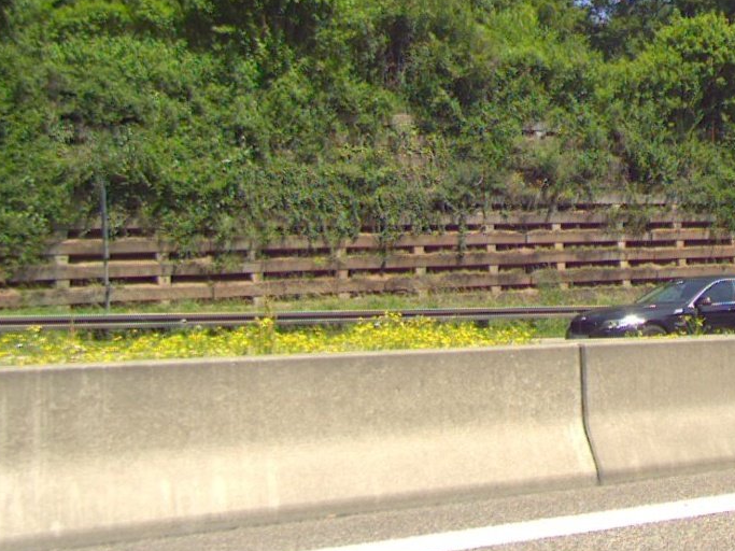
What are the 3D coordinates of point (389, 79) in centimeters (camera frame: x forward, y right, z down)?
(3270, 73, -581)

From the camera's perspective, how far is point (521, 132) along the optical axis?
33390mm

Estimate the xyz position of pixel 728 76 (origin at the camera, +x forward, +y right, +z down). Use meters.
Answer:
(36.28, 12.87, -6.83)

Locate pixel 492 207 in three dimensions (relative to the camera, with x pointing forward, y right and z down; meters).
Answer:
(32.35, 3.88, -2.02)

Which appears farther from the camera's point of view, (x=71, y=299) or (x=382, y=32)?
(x=382, y=32)

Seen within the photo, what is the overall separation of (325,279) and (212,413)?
24.4 meters

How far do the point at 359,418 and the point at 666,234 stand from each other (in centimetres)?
3052

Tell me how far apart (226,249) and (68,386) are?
78.0 feet

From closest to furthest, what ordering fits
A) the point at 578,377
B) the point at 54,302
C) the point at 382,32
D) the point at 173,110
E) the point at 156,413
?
the point at 156,413 → the point at 578,377 → the point at 54,302 → the point at 173,110 → the point at 382,32

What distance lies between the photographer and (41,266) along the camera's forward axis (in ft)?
90.7

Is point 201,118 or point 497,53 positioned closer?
point 201,118

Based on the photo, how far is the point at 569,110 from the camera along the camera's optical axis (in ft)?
112

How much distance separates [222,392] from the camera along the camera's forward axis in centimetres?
579

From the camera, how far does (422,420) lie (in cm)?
617

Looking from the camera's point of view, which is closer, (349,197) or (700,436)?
(700,436)

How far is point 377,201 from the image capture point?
3093cm

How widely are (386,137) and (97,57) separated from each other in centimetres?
812

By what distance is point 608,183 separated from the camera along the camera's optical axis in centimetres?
3416

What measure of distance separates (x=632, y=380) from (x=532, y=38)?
29610 millimetres

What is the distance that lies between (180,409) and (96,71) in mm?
24722

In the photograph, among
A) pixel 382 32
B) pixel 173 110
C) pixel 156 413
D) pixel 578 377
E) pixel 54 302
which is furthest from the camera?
pixel 382 32

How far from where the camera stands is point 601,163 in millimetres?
34144

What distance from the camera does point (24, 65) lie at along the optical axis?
28514mm
